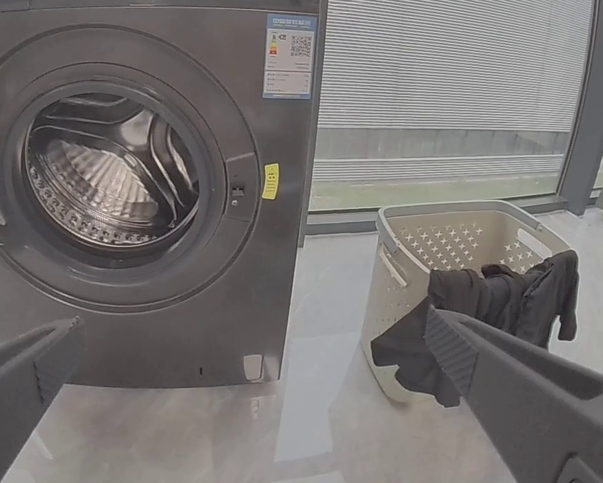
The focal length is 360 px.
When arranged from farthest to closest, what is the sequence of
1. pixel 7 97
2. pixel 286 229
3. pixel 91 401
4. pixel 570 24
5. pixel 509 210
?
pixel 570 24
pixel 509 210
pixel 91 401
pixel 286 229
pixel 7 97

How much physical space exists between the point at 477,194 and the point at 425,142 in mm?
422

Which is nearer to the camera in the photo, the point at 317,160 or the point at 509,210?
the point at 509,210

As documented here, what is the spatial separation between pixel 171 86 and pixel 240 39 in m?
0.11

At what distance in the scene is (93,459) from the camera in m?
0.55

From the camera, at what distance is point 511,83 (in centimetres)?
128.0

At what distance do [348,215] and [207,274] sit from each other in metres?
0.85

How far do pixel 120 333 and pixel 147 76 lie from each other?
44.5cm

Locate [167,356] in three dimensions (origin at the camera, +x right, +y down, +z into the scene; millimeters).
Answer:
(-240, 221, 645)

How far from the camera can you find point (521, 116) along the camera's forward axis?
54.56 inches

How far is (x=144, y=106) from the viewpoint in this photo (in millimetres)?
400

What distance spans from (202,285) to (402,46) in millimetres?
1009

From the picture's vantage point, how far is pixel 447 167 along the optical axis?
1407 millimetres

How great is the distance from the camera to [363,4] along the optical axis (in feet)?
3.17

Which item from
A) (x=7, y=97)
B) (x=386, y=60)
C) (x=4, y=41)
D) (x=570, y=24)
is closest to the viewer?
(x=4, y=41)

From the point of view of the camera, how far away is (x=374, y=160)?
4.234ft

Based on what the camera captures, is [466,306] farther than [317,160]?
No

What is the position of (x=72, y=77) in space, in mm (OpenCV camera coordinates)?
(-283, -192, 354)

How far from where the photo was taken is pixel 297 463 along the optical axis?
632 millimetres

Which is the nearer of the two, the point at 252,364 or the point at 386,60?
the point at 252,364

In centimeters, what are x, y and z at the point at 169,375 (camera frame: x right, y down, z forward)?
(-24.7, 27.1, 67.8)

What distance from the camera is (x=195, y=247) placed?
533 mm

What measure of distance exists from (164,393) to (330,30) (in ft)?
3.51
